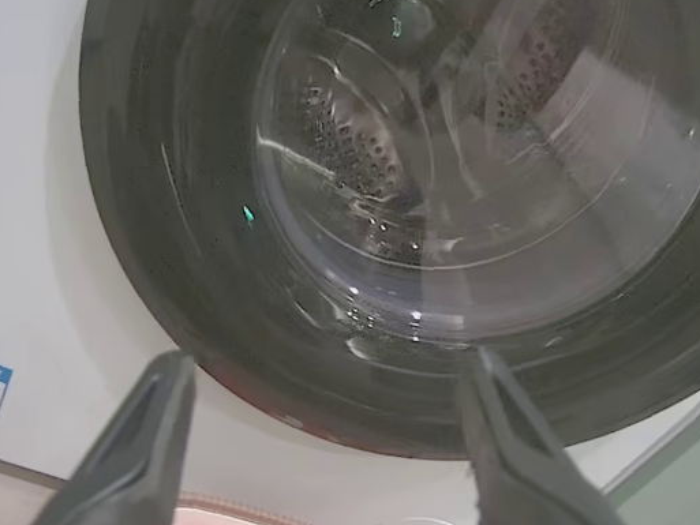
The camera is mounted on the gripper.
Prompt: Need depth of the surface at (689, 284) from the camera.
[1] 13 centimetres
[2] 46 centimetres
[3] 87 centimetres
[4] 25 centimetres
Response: 2

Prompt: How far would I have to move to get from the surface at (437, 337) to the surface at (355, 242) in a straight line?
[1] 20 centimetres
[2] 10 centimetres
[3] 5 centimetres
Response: 2

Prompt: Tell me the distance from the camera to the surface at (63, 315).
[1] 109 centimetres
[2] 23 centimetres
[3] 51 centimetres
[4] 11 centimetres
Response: 3

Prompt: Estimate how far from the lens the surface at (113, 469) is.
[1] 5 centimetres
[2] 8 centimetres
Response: 2

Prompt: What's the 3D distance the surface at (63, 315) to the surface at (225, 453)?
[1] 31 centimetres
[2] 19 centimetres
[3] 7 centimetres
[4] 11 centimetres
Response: 2

